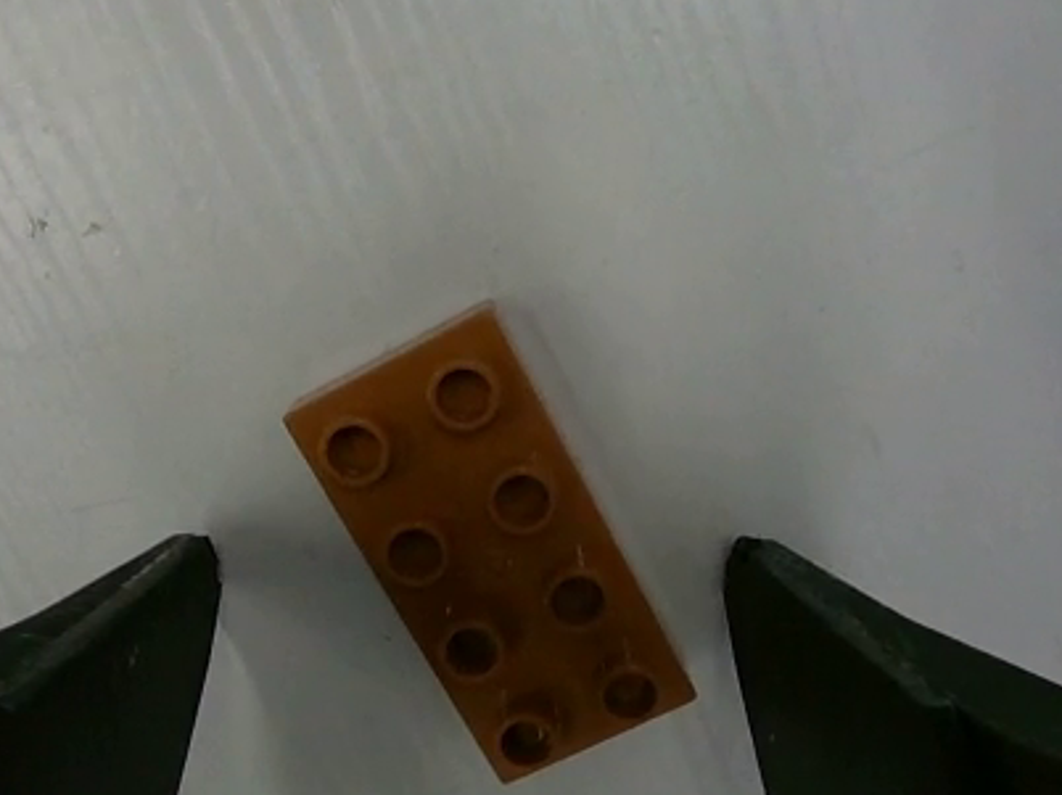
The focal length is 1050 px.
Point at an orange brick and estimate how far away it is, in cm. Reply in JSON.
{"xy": [487, 577], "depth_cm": 14.0}
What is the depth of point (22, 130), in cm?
13.6
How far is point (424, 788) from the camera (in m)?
0.161
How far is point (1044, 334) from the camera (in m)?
0.140
